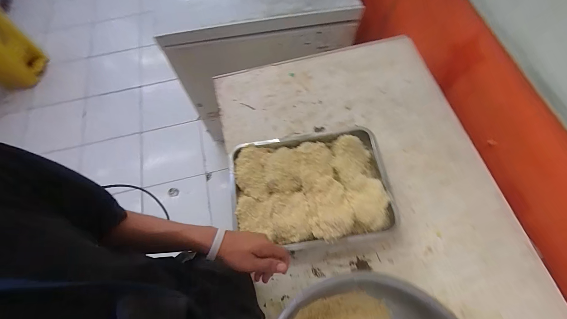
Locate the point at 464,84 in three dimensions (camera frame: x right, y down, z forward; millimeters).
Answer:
(618, -258, 880)

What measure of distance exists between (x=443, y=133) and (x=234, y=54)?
2.809ft

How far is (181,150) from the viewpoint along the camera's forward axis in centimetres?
174.4

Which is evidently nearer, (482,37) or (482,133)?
(482,37)

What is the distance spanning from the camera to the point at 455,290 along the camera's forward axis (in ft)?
1.909

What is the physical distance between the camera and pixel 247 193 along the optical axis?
0.646m

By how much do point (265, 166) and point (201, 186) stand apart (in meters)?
1.080

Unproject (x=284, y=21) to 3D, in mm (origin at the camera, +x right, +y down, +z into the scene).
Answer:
(3, -510, 957)

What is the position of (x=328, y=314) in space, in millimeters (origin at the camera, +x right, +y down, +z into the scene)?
(94, 323, 536)

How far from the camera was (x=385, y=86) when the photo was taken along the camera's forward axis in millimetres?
804

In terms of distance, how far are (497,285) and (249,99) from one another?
2.581 feet

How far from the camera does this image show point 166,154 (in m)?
1.766

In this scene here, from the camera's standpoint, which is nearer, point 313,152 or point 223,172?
point 313,152

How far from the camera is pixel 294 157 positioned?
0.668m

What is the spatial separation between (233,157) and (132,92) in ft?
6.067

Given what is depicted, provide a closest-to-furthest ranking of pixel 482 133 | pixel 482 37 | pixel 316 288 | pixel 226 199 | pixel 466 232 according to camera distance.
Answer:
pixel 316 288, pixel 466 232, pixel 482 37, pixel 482 133, pixel 226 199

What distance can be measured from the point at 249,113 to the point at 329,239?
0.437 m

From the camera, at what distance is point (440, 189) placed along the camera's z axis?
25.74 inches

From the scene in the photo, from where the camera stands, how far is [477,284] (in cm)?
58.6

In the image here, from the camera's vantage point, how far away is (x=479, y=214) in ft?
2.074

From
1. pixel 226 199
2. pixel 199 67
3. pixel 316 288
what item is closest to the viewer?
pixel 316 288

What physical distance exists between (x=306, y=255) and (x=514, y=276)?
0.471 m
